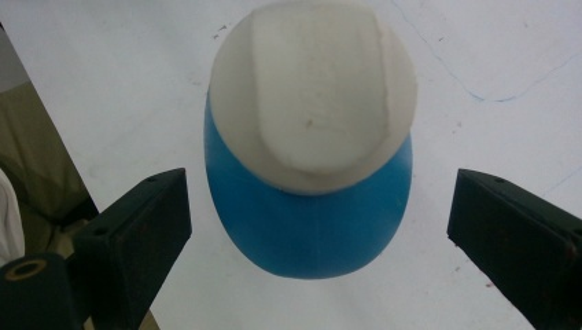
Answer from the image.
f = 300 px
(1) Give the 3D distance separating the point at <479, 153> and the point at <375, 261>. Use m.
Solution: 0.119 meters
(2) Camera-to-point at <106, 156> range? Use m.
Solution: 0.242 meters
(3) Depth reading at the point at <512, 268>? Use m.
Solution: 0.072 meters
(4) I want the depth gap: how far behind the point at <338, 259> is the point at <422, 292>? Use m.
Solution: 0.149 meters
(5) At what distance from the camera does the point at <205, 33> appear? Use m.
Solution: 0.259 meters
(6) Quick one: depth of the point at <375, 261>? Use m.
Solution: 0.221 meters
